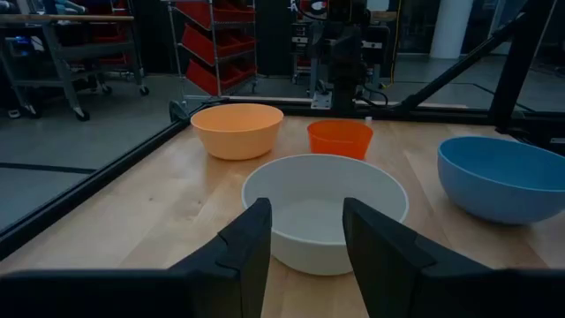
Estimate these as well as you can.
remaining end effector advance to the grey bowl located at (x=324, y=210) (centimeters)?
22.4 cm
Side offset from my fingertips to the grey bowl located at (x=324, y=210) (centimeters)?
right: 4.0 cm
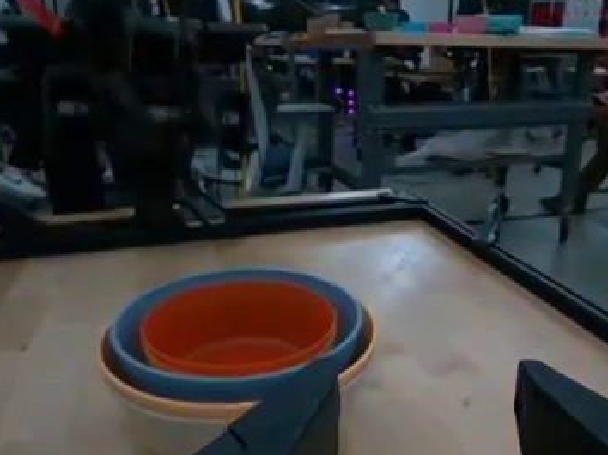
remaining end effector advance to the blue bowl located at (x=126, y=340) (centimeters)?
19.6 cm
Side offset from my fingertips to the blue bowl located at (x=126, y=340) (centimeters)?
left: 15.1 cm
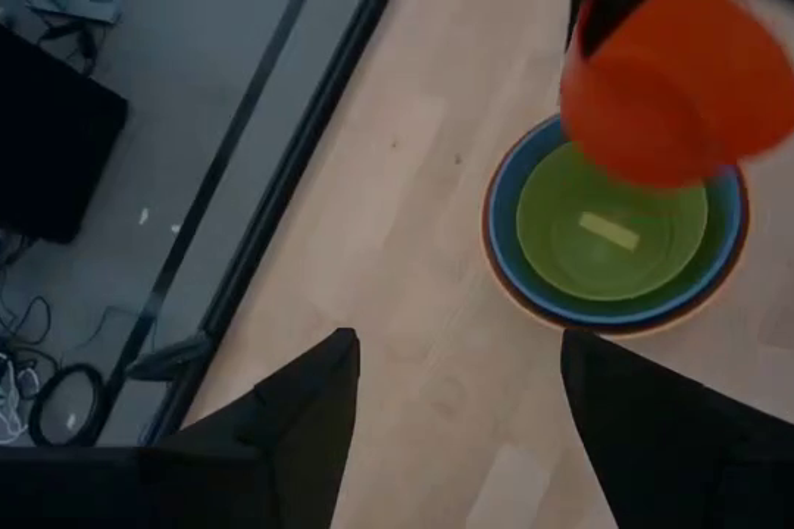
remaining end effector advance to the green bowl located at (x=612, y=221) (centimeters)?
24.8 cm
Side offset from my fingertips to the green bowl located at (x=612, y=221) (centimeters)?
right: 13.0 cm
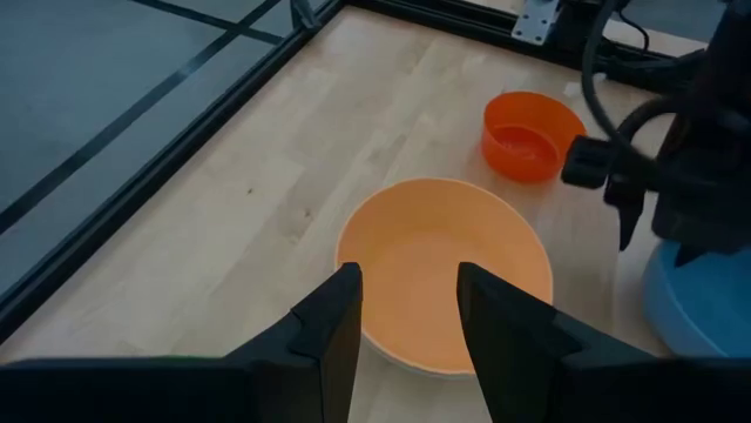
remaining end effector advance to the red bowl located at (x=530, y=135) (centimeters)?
39.6 cm
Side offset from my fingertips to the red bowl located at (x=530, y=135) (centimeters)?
right: 18.4 cm
